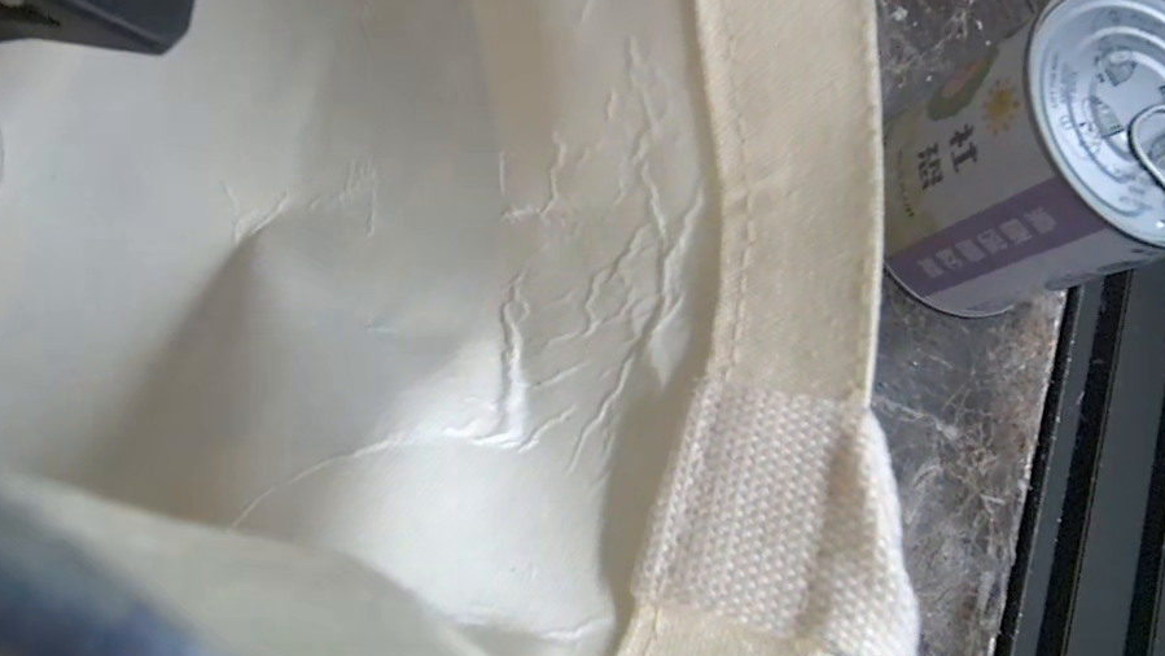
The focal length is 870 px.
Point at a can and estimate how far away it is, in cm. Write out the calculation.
Location: (1089, 152)
Opposite edges: (1027, 26), (1104, 272)
Span in pixels = √((1104 - 1027)² + (272 - 26)²) = 258 px
Real span ≈ 6.6 cm
Distance = focal length · real span / span in pixels = 870 · 6.6 / 258 = 22.3 cm
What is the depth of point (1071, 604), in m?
0.28
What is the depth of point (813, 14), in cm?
16.7
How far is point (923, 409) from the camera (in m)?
0.29
